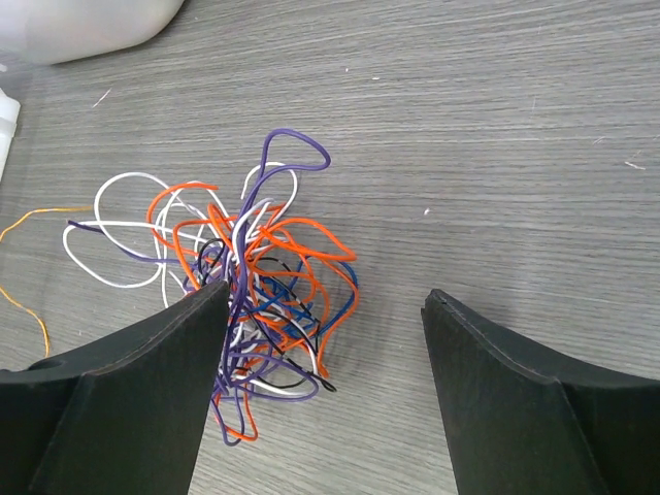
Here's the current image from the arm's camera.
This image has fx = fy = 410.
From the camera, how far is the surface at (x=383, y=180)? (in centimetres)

23.1 centimetres

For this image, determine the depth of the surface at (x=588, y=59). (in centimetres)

19.7 centimetres

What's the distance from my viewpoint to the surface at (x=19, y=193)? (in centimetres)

38.0 centimetres

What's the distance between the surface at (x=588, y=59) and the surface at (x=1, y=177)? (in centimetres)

49.5 centimetres

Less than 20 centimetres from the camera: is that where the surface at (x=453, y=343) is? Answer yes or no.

yes

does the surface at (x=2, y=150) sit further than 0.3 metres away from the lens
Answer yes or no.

yes

